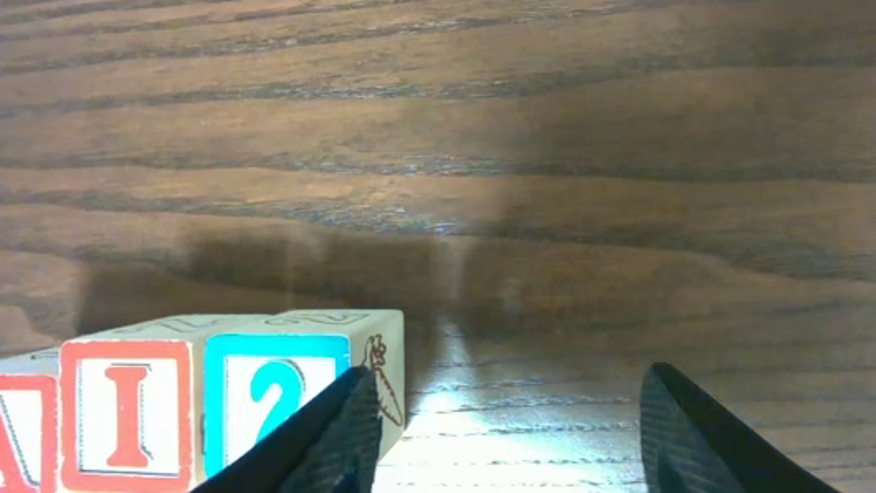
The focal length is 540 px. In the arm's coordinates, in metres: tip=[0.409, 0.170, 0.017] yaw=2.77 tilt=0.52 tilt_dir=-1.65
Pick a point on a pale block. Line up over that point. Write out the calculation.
Pale block: at (20, 483)
Where the gripper would land: (521, 372)
Gap right in the image ≈ -0.097 m
Gap up in the image ≈ -0.019 m
Image right, in the arm's axes = (cos(yaw), sin(yaw)) = (cos(2.77), sin(2.77)) = (-0.932, 0.363)
Image up, in the arm's axes = (-sin(yaw), cos(yaw)) = (-0.363, -0.932)
Move = gap right · image right + gap up · image up = -0.097 · (-0.932, 0.363) + (-0.019) · (-0.363, -0.932) = (0.097, -0.018) m
Goal = tip + move = (0.409, 0.170) + (0.097, -0.018) = (0.506, 0.152) m
Length of the move = √(0.097² + (-0.018)²) = 0.099 m
Lined up before moving (within 0.02 m)? 0.099 ≥ 0.02, so no
